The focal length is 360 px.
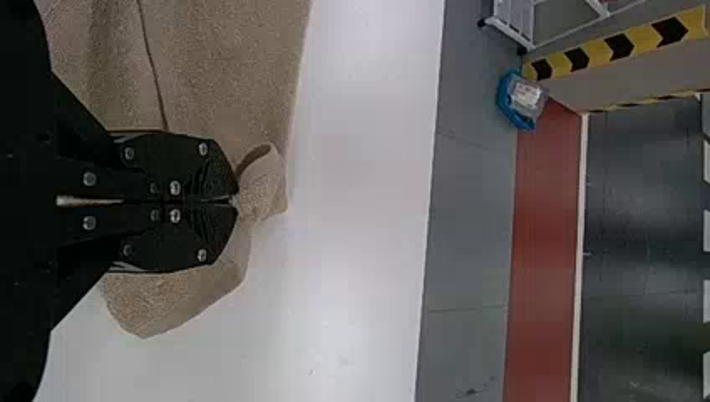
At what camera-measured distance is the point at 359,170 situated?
1.383 feet

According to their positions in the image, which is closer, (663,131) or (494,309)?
(494,309)

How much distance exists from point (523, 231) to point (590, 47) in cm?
102.7

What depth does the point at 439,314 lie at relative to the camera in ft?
5.438

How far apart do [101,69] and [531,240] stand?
2270 mm

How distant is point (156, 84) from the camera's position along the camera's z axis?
28.7 cm

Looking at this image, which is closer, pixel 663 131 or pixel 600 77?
pixel 600 77

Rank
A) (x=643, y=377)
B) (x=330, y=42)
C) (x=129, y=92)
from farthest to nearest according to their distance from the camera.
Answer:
(x=643, y=377), (x=330, y=42), (x=129, y=92)

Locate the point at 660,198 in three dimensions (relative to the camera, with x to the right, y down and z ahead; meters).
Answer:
(3.114, -0.010, 3.736)

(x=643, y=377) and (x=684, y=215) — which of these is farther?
(x=684, y=215)

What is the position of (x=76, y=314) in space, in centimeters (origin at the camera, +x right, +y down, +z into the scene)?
(-21.0, 8.5, 26.5)

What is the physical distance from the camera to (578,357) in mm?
2522

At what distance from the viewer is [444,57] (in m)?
1.722

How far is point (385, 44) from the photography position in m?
0.450

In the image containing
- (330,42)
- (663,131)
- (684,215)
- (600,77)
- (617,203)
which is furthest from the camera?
(684,215)

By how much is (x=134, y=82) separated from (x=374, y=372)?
14.95 inches

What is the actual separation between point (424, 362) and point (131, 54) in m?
1.624

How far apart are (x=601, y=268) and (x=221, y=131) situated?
323.9 cm

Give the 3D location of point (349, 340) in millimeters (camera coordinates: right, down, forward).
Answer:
(-13, 159, 408)

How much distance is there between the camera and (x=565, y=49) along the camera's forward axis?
6.325 feet

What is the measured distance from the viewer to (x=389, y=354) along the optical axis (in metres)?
0.441

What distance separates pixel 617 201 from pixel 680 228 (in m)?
1.949

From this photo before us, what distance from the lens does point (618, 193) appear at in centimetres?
304.0
